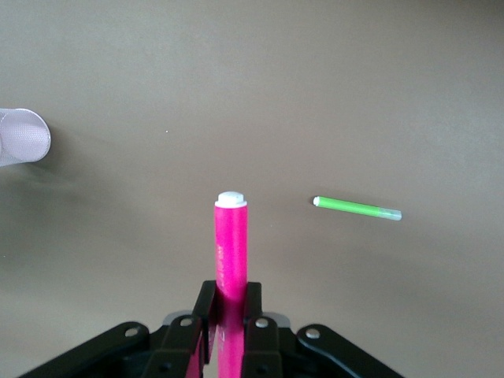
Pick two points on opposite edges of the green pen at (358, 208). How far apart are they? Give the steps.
Physical size ≈ 13.9 cm
Opposite edges: (312, 200), (402, 216)
Apparent size = √((402 - 312)² + (216 - 200)²) = 91 px
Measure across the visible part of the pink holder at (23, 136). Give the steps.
Physical size ≈ 8.2 cm
Opposite edges: (25, 109), (25, 162)
Apparent size = 162 - 109 = 53 px
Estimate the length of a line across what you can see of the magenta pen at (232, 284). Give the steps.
Physical size ≈ 1.5 cm
Opposite edges: (216, 284), (246, 284)
Apparent size = 246 - 216 = 30 px
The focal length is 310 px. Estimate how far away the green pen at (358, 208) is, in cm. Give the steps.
Distance from the camera = focal length × physical size / apparent size = 310 × 13.9 / 91 = 47.4 cm
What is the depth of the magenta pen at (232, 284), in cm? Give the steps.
Distance from the camera = focal length × physical size / apparent size = 310 × 1.5 / 30 = 15.5 cm
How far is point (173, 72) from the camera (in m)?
0.439
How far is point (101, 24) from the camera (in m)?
0.430
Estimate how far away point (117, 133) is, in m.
0.464
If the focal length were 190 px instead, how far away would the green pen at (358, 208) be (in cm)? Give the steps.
Distance from the camera = focal length × physical size / apparent size = 190 × 13.9 / 91 = 29.0 cm
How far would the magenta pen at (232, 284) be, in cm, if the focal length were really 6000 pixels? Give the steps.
Distance from the camera = focal length × physical size / apparent size = 6000 × 1.5 / 30 = 300.0 cm
